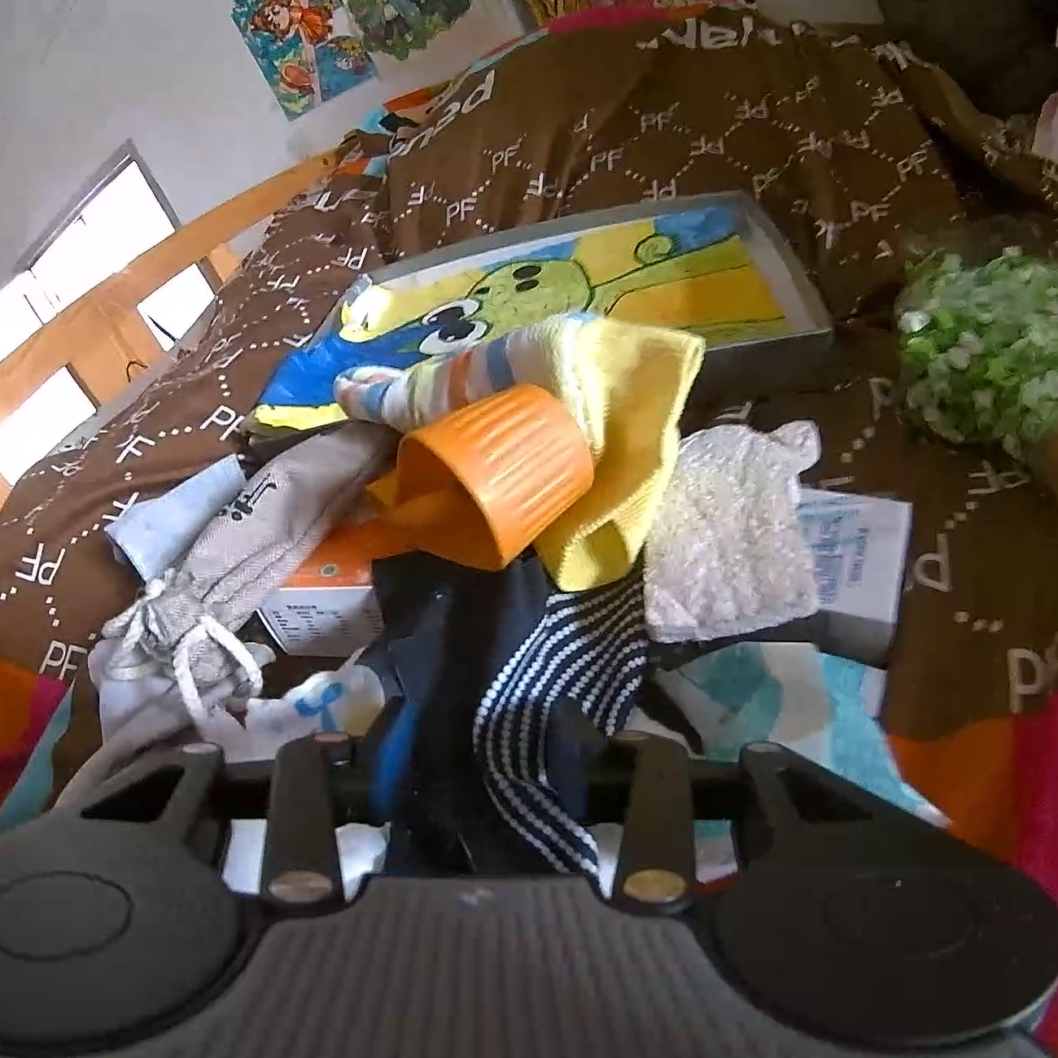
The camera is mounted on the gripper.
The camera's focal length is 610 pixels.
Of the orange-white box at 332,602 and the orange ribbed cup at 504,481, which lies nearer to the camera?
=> Between the orange-white box at 332,602 and the orange ribbed cup at 504,481, the lens is nearest to the orange ribbed cup.
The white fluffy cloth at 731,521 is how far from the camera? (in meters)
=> Measured from the camera, the white fluffy cloth at 731,521 is 0.179 meters away.
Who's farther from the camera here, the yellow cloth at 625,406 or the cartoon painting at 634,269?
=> Comparing how far the yellow cloth at 625,406 and the cartoon painting at 634,269 are from the camera, the farther is the cartoon painting.
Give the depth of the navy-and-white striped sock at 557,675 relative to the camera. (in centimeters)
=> The estimated depth of the navy-and-white striped sock at 557,675 from the camera is 16.1 centimeters.
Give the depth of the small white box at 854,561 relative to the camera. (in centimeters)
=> The small white box at 854,561 lies at roughly 16.7 centimeters from the camera.
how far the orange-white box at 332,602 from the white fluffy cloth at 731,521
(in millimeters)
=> The direct distance between the orange-white box at 332,602 and the white fluffy cloth at 731,521 works out to 148 millimeters.
